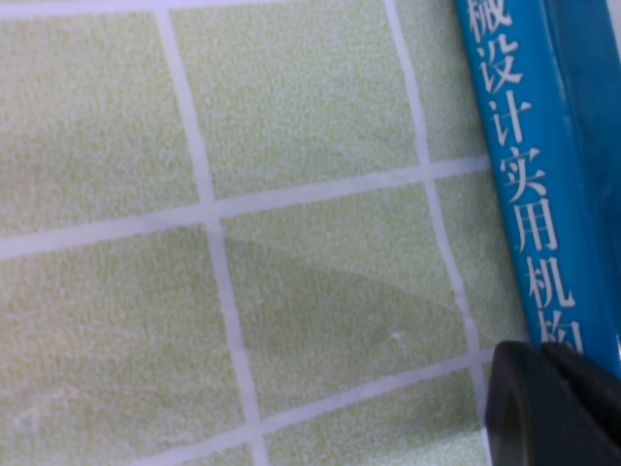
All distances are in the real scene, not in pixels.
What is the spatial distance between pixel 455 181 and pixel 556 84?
2.9 centimetres

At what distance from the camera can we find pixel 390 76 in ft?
0.40

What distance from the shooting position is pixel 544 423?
3.21 inches

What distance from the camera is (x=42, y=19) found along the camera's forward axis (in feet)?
0.32

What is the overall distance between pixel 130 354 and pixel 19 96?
0.05m

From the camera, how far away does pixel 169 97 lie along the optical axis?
0.343ft

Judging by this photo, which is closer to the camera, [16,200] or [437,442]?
[16,200]

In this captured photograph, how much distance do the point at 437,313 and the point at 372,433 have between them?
0.089 ft

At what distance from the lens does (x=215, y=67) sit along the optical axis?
4.26 inches

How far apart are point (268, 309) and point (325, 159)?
3.1 centimetres

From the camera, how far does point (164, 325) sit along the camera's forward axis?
0.10 meters

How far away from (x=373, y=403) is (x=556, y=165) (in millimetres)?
55

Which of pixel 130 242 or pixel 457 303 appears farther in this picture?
pixel 457 303

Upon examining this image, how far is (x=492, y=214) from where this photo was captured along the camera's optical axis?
0.13 metres

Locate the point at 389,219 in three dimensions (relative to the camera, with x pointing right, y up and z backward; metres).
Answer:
(0.017, 0.004, -0.118)

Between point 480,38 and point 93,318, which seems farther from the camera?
point 480,38

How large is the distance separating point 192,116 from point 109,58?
0.02 m

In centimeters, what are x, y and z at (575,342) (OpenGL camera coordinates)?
(4.9, -1.8, -10.7)

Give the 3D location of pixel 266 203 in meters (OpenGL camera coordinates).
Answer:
(-0.008, 0.007, -0.109)

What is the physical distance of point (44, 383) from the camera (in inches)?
3.68

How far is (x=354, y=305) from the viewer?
0.371ft
